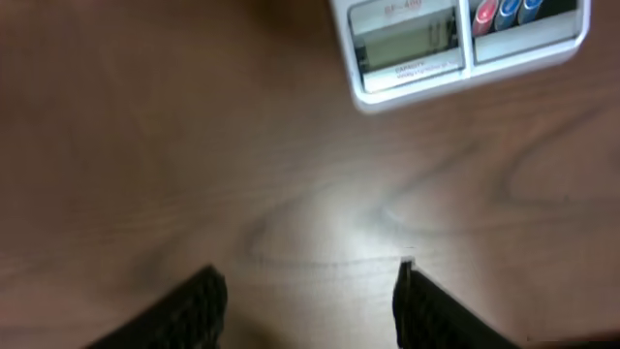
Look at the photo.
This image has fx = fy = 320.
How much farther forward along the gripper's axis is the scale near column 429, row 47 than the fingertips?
5.6 in.
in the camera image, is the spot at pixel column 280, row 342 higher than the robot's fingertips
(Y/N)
N.
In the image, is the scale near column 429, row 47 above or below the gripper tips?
Above.
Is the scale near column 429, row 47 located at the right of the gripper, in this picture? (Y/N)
Y.
